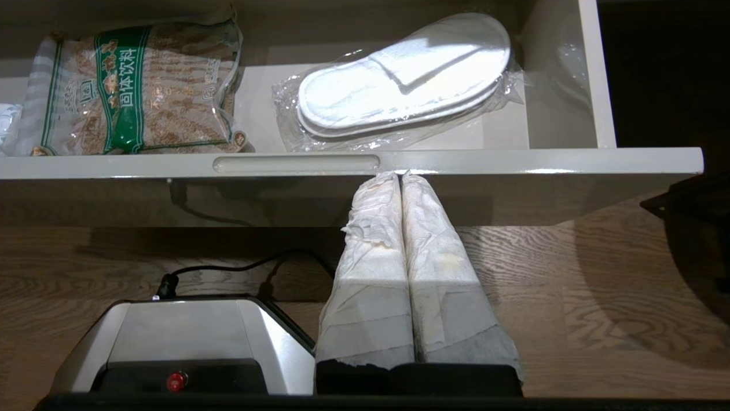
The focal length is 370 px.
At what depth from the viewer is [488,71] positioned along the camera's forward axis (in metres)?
0.442

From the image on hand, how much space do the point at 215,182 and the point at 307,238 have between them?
59.4cm

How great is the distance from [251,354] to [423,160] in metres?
0.469

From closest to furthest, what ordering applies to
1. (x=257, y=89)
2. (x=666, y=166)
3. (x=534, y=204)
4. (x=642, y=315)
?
(x=666, y=166)
(x=534, y=204)
(x=257, y=89)
(x=642, y=315)

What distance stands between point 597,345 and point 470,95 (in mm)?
640

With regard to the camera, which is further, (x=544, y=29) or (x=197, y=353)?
(x=197, y=353)

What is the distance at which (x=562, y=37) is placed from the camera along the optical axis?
37.2 centimetres

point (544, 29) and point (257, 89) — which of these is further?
point (257, 89)

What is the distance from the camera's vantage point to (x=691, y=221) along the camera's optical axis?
815 millimetres

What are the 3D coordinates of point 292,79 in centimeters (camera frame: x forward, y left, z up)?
(50.8, 9.8, 17.1)

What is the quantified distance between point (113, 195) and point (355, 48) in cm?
34.7

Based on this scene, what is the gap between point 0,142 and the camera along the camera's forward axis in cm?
48.7

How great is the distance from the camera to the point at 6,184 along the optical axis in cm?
28.4

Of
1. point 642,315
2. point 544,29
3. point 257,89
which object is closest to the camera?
point 544,29

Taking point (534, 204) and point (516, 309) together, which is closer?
point (534, 204)

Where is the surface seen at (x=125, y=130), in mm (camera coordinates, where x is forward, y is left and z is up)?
(463, 296, 93)

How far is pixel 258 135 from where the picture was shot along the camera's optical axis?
0.498 m

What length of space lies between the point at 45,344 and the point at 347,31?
95.7 cm

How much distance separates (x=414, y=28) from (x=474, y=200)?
12.02 inches

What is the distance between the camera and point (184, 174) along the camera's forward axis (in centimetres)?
26.5

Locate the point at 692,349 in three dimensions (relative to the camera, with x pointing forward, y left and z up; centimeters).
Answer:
(77.3, -68.6, -30.2)

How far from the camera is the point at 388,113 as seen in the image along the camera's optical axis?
45.6 centimetres

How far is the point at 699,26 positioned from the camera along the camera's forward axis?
0.902 m
